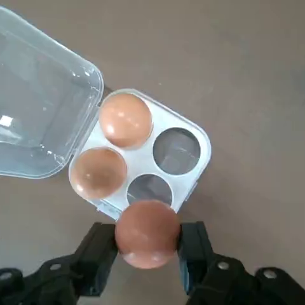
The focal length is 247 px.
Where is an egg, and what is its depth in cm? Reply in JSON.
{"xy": [147, 233], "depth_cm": 12.0}
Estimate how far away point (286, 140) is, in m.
0.232
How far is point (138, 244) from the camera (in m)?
0.119
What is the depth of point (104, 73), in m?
0.239
